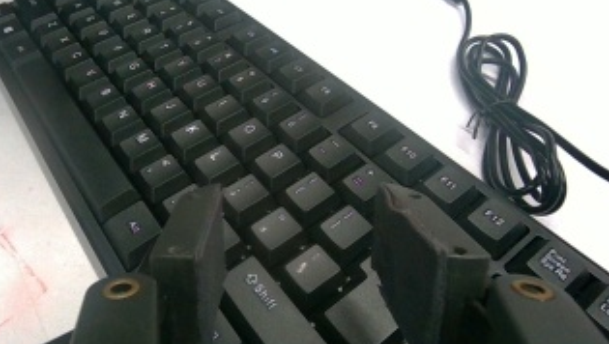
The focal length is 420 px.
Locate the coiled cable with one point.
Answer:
(521, 145)

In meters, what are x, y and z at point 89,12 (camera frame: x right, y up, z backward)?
(-0.121, 0.090, -0.230)

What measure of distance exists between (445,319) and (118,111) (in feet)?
0.51

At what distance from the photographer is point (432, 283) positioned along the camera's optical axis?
7.6 cm

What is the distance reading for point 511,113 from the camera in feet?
0.65

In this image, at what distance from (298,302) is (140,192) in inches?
2.97

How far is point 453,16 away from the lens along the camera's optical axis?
10.81 inches

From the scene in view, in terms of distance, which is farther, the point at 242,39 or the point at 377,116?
the point at 242,39

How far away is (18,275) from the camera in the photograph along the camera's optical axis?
144 mm

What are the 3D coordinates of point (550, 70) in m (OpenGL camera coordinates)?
(0.132, 0.054, -0.244)

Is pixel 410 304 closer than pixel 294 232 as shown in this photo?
Yes

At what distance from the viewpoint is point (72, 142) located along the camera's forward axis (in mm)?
167

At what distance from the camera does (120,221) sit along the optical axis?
14.1 centimetres

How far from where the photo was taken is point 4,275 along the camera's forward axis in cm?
14.4

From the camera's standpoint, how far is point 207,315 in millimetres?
77

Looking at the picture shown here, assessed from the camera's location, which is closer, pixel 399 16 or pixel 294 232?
pixel 294 232

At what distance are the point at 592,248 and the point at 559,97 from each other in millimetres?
92

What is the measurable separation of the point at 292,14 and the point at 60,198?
176mm
